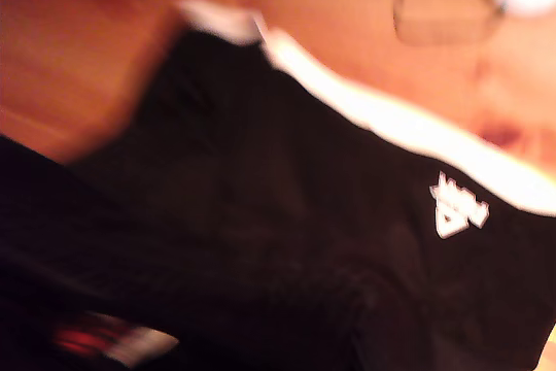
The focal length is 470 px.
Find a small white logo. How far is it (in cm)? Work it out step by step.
Location: (456, 207)
Edge pixels: (438, 233), (468, 189)
Size in the image = √((468 - 438)² + (233 - 189)²) = 53 px
True size ≈ 4.8 cm
Distance from the camera = focal length × true size / size in the image = 470 × 4.8 / 53 = 42.6 cm
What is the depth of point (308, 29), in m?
0.468
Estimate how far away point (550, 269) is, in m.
0.373
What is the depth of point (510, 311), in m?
0.362
